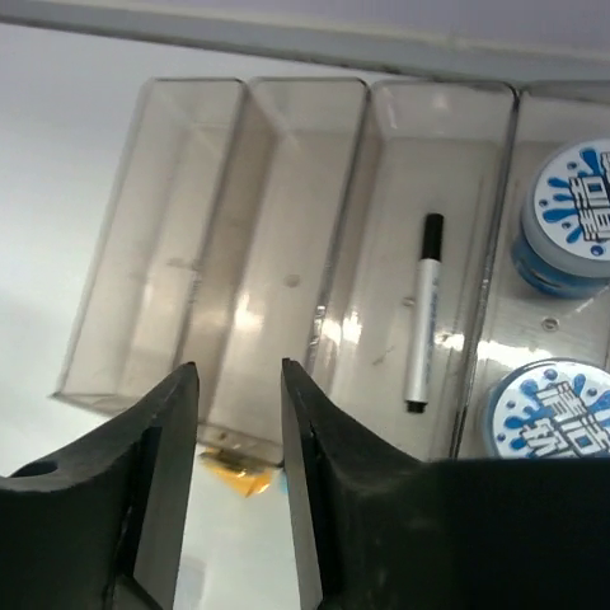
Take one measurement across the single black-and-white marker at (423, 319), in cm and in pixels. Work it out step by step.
Real size ≈ 12.2 cm
Edge pixels: (413, 413), (435, 214)
Size in the image = √((435 - 413)² + (413 - 214)²) = 200 px
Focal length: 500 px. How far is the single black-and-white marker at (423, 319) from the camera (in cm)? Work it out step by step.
Distance = focal length · real size / size in the image = 500 · 12.2 / 200 = 30.5 cm
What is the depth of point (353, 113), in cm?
32.8
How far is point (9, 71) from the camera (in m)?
0.493
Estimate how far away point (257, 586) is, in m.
0.313
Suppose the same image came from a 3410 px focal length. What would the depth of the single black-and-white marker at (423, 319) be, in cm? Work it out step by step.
Distance = focal length · real size / size in the image = 3410 · 12.2 / 200 = 208.0 cm
